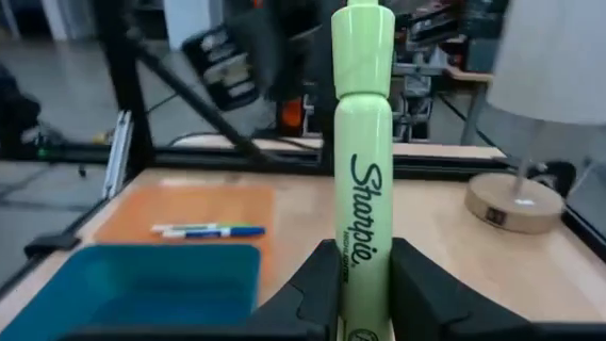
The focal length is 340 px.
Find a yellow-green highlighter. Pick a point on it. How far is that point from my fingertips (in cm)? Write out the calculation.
Where the fingertips would meet: at (358, 251), depth ≈ 10.9 cm
Yellow-green highlighter: at (360, 161), depth ≈ 8.5 cm
Ahead = object depth − fingertip depth = 8.5 − 10.9 = -2.4 cm
Right of the fingertips ≈ -0.2 cm
Down from the fingertips ≈ -2.6 cm
Total distance = √(ahead² + right² + down²) = √((-2.4)² + (-0.2)² + (-2.6)²) = 3.5 cm
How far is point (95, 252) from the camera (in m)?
0.338
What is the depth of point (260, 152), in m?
0.635
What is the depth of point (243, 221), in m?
0.504
